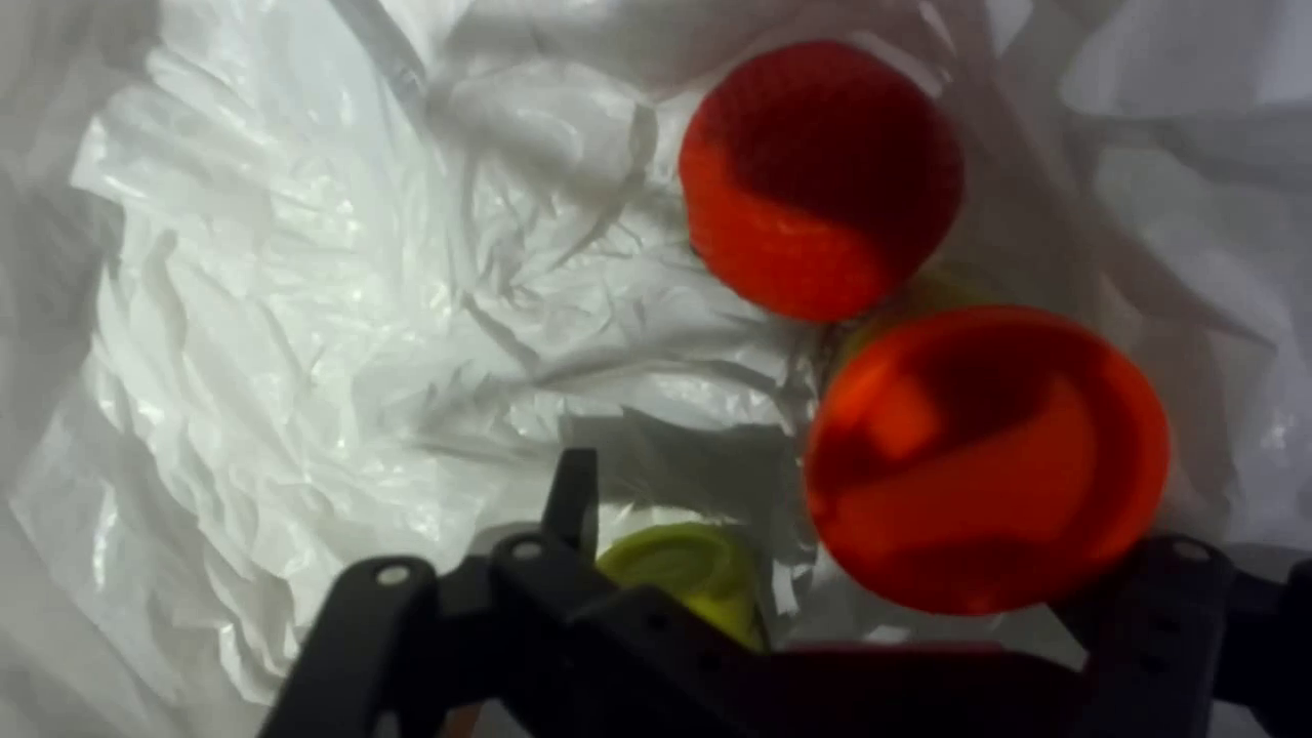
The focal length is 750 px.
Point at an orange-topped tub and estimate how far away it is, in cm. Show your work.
Position in the image: (984, 460)
Opposite edges: (805, 477), (1168, 441)
Apparent size = sqrt((1168 - 805)**2 + (477 - 441)**2) = 365 px
Actual size ~ 5.2 cm
Distance = focal length * actual size / apparent size = 750 * 5.2 / 365 = 10.7 cm
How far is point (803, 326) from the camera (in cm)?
15.2
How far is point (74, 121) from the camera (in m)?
0.140
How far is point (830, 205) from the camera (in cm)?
11.0
